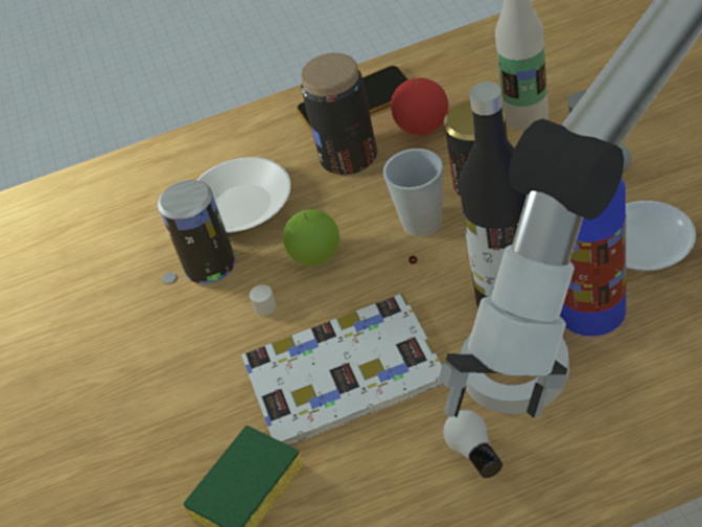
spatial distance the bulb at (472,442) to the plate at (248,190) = 52.9 centimeters
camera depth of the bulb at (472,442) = 115.2 centimeters
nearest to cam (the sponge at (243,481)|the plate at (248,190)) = The sponge
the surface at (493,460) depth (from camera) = 113.5 centimeters
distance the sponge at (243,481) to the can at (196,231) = 32.1 centimeters
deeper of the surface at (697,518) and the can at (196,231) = The surface at (697,518)
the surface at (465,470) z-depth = 117.4 centimeters
